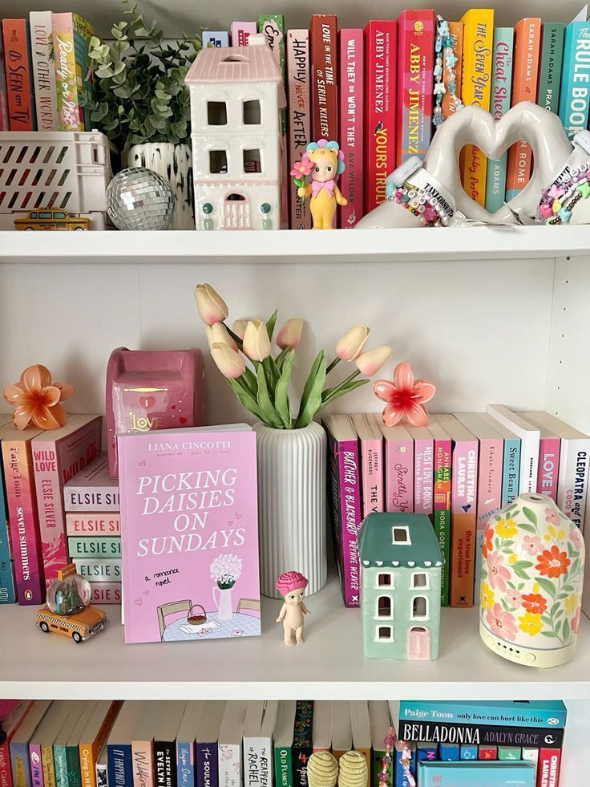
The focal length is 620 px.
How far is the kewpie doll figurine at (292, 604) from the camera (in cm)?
70.4
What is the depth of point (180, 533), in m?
0.72
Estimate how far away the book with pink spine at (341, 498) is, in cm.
78.0
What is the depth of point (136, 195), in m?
0.70
